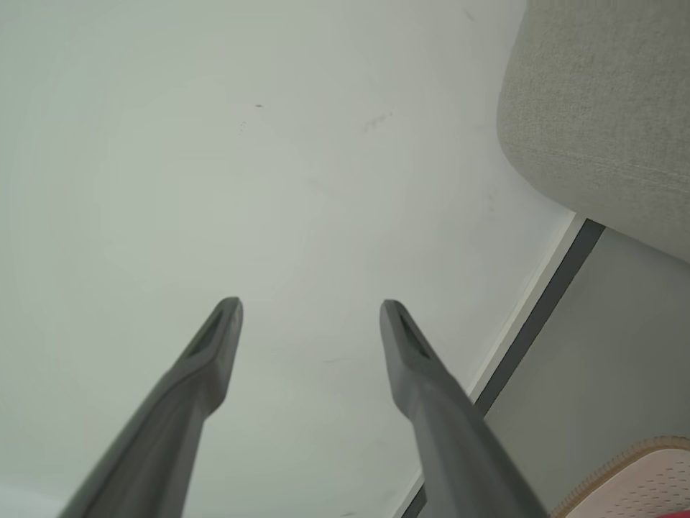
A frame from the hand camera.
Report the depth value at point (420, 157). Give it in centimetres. 55.6 centimetres
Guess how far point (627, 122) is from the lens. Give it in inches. 9.4 inches
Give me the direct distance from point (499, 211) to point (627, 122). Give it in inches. 14.5 inches
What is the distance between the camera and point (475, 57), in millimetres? 512 millimetres
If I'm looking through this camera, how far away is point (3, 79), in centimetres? 45.9 centimetres
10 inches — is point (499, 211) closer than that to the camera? nope
